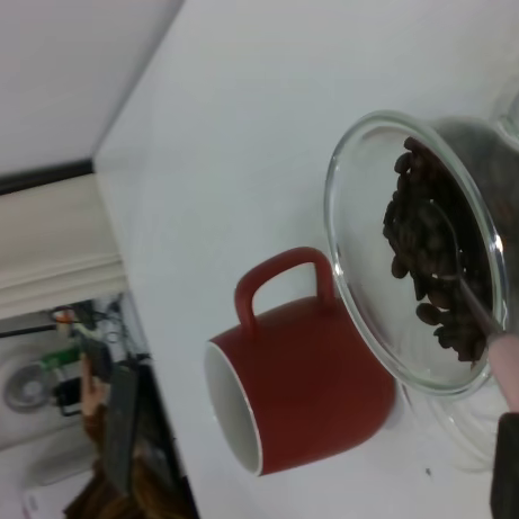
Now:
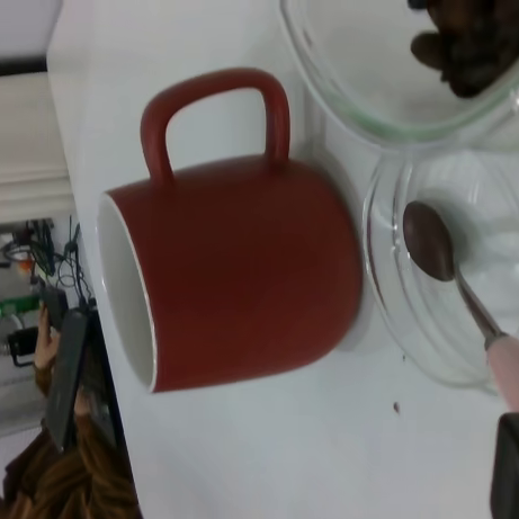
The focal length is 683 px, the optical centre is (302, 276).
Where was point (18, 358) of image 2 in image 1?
[65, 408]
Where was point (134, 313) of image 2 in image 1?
[232, 414]
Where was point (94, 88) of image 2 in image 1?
[147, 198]
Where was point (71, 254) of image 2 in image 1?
[115, 314]
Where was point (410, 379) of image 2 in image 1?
[435, 449]
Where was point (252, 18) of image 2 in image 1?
[294, 190]
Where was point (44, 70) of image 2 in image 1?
[91, 172]
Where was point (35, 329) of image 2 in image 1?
[78, 379]
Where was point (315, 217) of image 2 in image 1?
[357, 342]
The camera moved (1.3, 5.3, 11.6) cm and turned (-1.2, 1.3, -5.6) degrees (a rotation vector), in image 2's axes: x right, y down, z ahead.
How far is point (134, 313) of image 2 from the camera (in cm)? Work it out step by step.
Same point in image 1: (232, 414)
Lens distortion: small
Corrected for the turn = (232, 414) rotated by (1.2, -1.3, 5.6) degrees = (204, 391)
Disparity in y = 391 - 313 = 78 px
Pixels from centre = 391 - 276 = 115 px
Depth = (focal length * move down - pixels from centre * move ahead) / disparity = (683 * 5.3 - 115 * 11.6) / 78 = (3619.9 - 1334) / 78 = 2285.9 / 78 = 29.3 cm
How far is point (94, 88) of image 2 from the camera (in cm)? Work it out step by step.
Same point in image 1: (147, 198)
Lens distortion: small
Corrected for the turn = (147, 198) rotated by (1.2, -1.3, 5.6) degrees = (139, 167)
Disparity in y = 167 - 88 = 79 px
Pixels from centre = 167 - 276 = -109 px
Depth = (focal length * move down - pixels from centre * move ahead) / disparity = (683 * 5.3 - (-109) * 11.6) / 79 = (3619.9 - (-1264.4)) / 79 = 4884.3 / 79 = 61.8 cm
